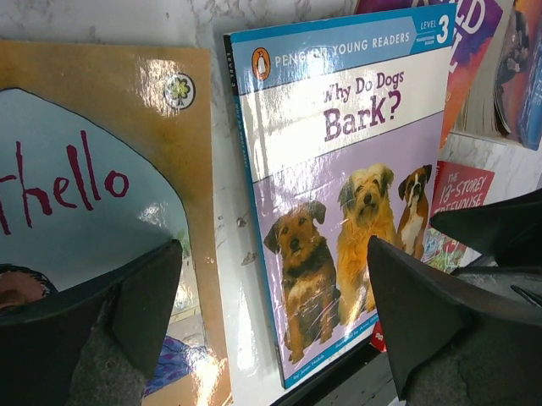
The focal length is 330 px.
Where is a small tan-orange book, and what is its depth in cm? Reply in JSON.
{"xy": [106, 168], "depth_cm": 12.1}
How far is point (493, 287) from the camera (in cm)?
21.2
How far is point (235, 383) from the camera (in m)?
0.22
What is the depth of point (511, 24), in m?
0.26
